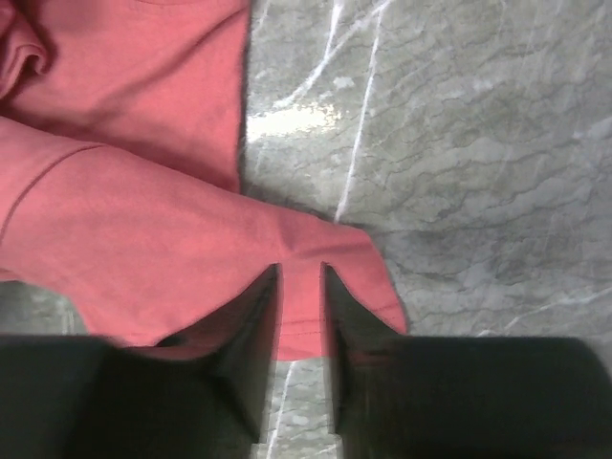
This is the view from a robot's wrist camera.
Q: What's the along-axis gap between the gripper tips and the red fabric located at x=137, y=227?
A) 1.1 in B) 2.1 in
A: A
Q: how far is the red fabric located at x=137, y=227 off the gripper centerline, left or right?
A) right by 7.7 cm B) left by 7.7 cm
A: B
